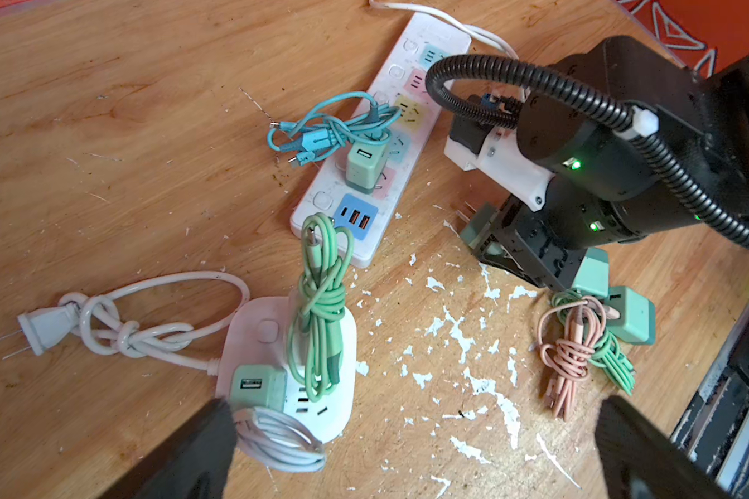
Someone wants to drag the plug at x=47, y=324 to the white power strip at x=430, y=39. Do they drag it right or left in the picture?
right
Hey, if I nudge the gripper 4 in forward, are the fingertips going to end up past the plug?
No
Taking the plug as the starting point, is the white power strip up or down in the frame?
up
Answer farther or closer: relative to the camera, which way must the white power strip move to reach the plug?
closer
